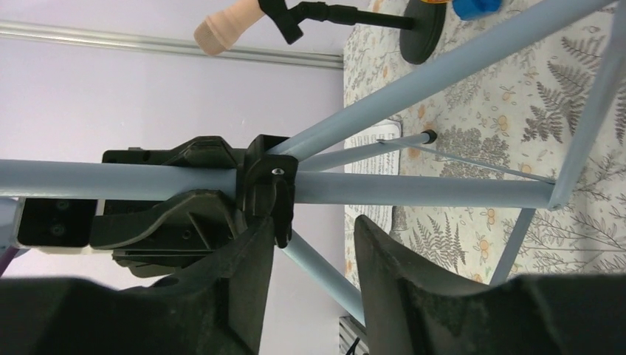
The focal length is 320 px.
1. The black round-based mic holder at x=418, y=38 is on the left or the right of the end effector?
The black round-based mic holder at x=418, y=38? right.
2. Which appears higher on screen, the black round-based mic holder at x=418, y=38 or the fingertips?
The black round-based mic holder at x=418, y=38 is higher in the shot.
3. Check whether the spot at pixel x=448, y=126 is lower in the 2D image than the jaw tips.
No.
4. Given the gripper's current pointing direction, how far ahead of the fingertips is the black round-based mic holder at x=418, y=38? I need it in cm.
Something like 37 centimeters.
